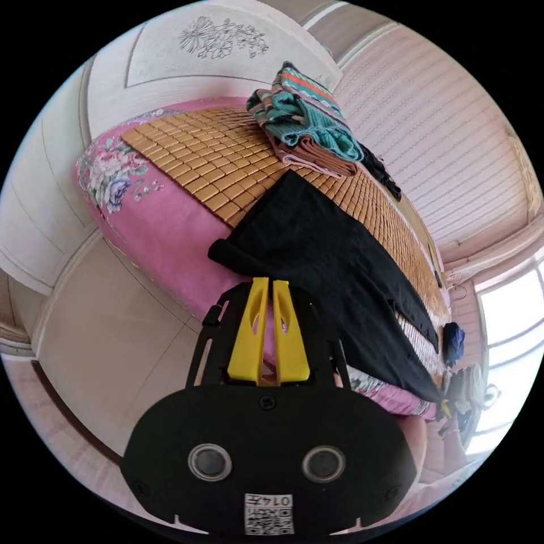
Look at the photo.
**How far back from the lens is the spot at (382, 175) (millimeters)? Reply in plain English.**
The spot at (382, 175) is at a depth of 833 mm.

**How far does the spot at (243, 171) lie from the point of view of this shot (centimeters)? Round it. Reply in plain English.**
From where the picture was taken, the spot at (243, 171) is about 30 cm away.

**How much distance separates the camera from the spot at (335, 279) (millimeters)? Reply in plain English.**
Along the camera's viewing axis, the spot at (335, 279) is 308 mm out.

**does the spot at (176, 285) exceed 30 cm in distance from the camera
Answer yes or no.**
No.

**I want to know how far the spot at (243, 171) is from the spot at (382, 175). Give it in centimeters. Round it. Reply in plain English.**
The direct distance between the spot at (243, 171) and the spot at (382, 175) works out to 111 cm.

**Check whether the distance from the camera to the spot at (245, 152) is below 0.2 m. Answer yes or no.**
No.

